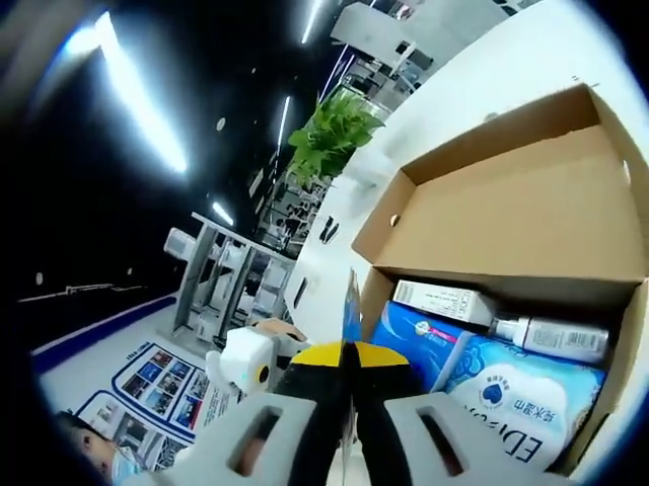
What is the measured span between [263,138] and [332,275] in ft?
14.657

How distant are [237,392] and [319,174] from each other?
25.46 inches

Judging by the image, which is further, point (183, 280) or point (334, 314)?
point (183, 280)

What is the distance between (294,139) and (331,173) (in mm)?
163

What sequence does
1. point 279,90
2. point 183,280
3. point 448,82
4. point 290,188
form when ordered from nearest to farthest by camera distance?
point 448,82, point 183,280, point 279,90, point 290,188

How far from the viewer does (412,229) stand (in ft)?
0.821

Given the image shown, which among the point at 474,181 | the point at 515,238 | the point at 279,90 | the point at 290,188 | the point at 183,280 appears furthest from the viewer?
the point at 290,188

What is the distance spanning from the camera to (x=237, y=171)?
12.451 ft

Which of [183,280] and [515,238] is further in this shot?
[183,280]

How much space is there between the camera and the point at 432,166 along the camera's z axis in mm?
261

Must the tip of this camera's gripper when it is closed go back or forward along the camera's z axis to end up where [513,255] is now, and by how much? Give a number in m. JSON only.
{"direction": "back", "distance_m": 0.021}

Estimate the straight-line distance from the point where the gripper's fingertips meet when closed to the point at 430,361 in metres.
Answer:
0.090

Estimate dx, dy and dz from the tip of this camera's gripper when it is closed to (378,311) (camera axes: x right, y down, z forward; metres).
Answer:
(0.038, 0.031, 0.146)

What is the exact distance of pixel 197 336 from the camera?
6.150 feet

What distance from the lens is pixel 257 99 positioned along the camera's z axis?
2894mm

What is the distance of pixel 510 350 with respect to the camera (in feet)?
0.347

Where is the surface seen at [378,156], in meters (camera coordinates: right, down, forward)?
(0.123, -0.304, 0.666)

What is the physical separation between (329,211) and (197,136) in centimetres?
233.0

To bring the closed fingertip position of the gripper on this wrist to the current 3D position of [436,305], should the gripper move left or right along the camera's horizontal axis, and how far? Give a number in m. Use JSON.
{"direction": "right", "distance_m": 0.077}

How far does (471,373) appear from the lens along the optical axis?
4.74 inches

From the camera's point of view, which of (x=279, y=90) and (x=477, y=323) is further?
(x=279, y=90)

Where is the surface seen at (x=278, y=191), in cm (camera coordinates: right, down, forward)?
(-172.7, -148.8, 547.9)

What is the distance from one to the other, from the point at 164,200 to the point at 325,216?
2326 millimetres

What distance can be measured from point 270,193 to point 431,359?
19.179 feet

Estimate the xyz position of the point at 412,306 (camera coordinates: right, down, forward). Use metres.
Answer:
(0.075, 0.064, 0.215)

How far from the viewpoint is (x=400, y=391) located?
0.202 ft

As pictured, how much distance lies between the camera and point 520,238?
10.8 cm
